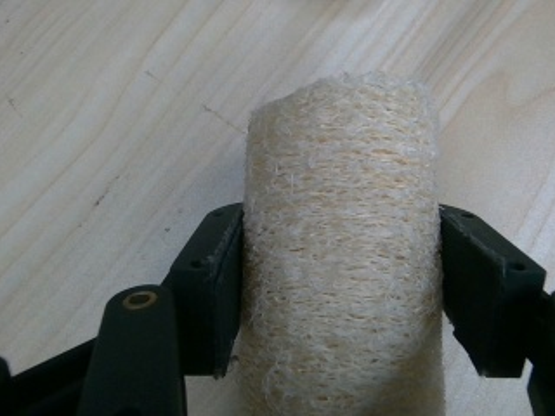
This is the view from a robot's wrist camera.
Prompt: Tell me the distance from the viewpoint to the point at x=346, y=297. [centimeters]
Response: 6.3 centimeters.

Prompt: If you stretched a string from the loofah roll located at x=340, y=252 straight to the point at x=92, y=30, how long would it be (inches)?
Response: 5.4 inches.

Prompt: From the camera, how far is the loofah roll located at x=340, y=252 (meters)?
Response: 0.064 meters.

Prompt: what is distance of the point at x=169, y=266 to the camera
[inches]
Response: 4.9 inches.

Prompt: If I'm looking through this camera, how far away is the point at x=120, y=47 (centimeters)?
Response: 14.3 centimeters.

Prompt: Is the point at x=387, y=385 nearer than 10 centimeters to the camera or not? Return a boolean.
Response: True

